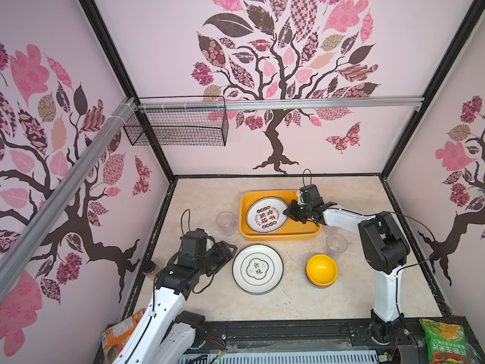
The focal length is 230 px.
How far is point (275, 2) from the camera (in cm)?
70.1
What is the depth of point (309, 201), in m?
0.809
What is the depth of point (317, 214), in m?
0.763
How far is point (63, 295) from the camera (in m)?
0.618
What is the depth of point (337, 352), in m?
0.729
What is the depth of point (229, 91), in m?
0.915
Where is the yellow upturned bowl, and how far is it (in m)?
(321, 271), 0.873 m
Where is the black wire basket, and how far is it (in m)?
(145, 127), 0.988 m
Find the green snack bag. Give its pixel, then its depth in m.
(447, 347), 0.702 m
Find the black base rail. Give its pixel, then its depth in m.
(353, 334), 0.754 m
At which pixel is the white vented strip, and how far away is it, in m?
(179, 361), 0.721 m
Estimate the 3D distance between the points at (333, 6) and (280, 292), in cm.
98.3
